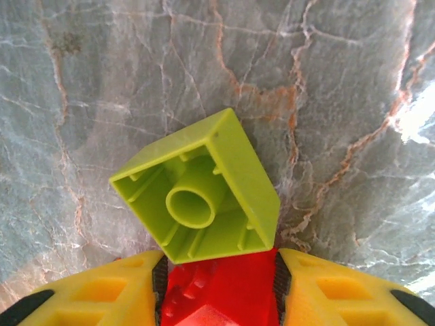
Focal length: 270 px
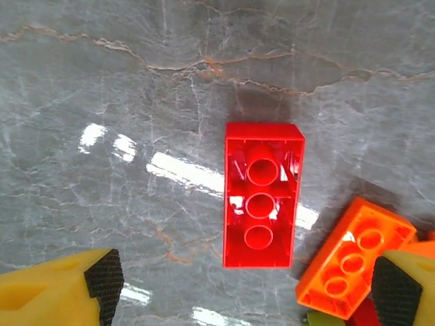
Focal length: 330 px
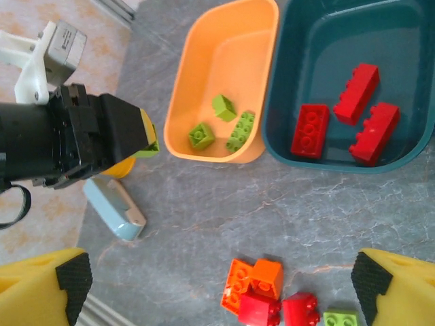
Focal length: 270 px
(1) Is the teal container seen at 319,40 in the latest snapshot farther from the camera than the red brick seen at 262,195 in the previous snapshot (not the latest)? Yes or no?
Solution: yes
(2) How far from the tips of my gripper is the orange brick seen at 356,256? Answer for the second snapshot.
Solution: 9.1 cm
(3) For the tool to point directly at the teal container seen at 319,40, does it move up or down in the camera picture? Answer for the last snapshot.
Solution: up
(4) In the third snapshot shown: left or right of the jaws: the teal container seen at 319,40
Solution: right
